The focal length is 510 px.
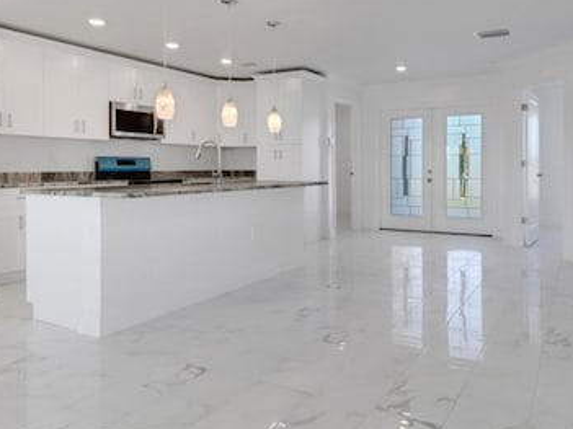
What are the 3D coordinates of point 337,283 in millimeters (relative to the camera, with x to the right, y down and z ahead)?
(494, 643, 4901)

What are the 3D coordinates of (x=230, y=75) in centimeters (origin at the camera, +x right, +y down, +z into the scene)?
(-81, -208, 764)

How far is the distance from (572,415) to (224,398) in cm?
158

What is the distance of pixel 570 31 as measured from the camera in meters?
5.07

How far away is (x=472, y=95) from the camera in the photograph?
25.3 feet

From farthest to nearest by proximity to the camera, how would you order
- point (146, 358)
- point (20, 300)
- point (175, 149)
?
point (175, 149) > point (20, 300) > point (146, 358)

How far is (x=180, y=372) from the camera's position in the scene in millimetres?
2876

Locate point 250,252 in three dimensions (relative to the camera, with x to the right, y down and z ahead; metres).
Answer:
(-0.33, 0.35, 4.99)

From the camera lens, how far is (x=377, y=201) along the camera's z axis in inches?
341

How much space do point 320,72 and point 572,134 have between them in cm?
349

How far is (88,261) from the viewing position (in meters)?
3.57

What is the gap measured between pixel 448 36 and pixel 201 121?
150 inches

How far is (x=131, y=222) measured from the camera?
12.2ft

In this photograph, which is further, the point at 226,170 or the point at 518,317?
the point at 226,170

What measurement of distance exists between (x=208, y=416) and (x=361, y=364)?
931 mm

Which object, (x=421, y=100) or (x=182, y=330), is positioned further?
(x=421, y=100)

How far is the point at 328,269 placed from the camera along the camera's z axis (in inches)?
217

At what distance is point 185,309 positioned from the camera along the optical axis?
4.15 m

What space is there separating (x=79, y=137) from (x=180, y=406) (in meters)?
4.28

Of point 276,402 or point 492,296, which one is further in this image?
point 492,296

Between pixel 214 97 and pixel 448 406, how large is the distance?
21.0 ft

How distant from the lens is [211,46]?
232 inches

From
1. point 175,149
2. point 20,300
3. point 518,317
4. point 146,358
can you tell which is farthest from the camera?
point 175,149
